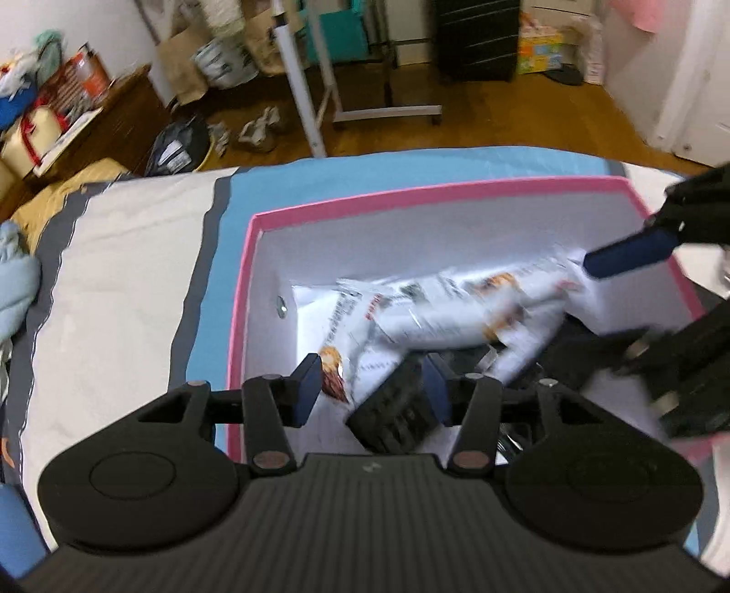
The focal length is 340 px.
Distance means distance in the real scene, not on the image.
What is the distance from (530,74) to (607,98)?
0.401 m

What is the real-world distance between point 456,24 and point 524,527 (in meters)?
1.432

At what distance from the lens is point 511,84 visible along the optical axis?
1215mm

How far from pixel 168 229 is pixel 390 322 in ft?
1.117

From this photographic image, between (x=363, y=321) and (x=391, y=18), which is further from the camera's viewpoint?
(x=391, y=18)

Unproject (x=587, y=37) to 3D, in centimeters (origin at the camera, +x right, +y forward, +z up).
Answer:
(101.6, 102.6, 113.5)

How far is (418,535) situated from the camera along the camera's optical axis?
41 millimetres

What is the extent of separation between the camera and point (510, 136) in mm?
1039

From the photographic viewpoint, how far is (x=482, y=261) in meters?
0.282

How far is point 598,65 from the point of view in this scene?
3.624 feet

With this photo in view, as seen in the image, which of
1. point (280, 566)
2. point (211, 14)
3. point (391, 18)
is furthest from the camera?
point (391, 18)

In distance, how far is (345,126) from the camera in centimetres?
116.6

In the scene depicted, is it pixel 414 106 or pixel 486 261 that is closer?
pixel 486 261

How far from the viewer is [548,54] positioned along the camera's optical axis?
3.834 ft

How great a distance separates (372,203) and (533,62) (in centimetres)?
156.2

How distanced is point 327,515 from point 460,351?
0.210 metres

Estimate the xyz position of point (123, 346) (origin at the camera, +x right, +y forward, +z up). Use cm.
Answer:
(-29.0, 32.1, -7.8)

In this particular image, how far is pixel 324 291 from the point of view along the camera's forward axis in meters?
0.296

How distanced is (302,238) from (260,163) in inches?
41.03

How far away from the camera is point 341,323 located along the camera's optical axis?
269 millimetres

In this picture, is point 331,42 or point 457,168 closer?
point 457,168

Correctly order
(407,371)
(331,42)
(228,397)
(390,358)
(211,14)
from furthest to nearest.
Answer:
(331,42)
(211,14)
(390,358)
(407,371)
(228,397)

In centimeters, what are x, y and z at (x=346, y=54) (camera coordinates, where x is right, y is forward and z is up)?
(-8.6, 106.9, 84.8)
